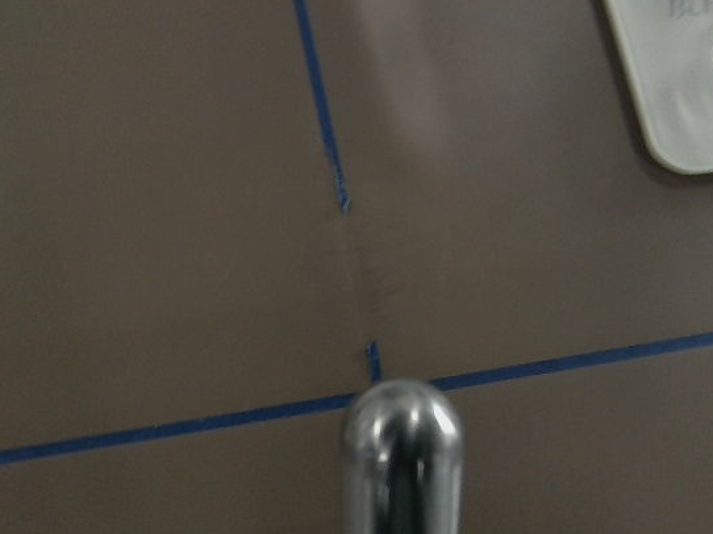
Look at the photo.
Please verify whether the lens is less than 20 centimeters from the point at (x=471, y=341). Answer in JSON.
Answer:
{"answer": false}
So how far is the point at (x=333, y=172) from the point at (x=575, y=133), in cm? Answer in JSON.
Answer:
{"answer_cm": 20.1}
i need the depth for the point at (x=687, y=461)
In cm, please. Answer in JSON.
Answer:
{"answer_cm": 44.3}
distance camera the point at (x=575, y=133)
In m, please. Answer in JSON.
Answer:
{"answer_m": 0.505}
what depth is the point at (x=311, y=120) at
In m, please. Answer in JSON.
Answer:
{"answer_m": 0.503}
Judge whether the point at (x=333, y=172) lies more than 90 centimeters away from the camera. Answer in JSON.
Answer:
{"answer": false}
